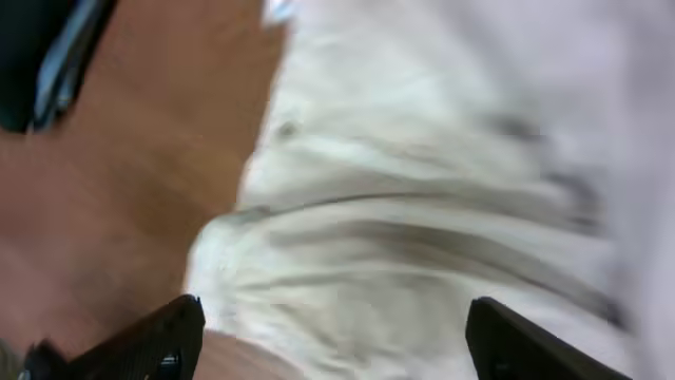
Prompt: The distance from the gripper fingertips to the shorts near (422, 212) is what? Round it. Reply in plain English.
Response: Looks like 21 cm.

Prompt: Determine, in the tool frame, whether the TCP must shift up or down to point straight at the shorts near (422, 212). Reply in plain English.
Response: Move down.

